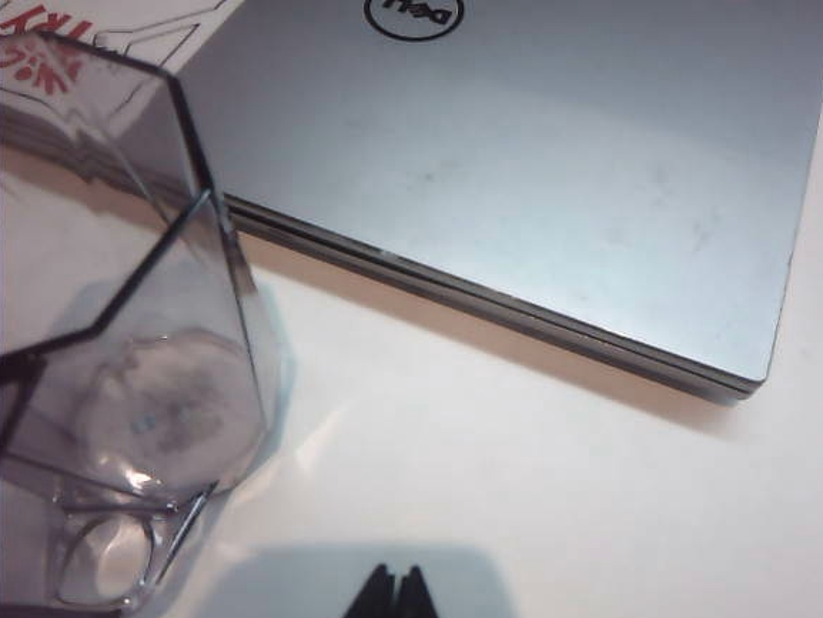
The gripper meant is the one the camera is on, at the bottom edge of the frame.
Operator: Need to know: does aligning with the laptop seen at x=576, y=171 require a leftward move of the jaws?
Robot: No.
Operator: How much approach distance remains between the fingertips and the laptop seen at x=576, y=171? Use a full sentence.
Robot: The forward offset of the laptop seen at x=576, y=171 from the gripper's fingertips along the gripper's pointing direction is 6.3 in.
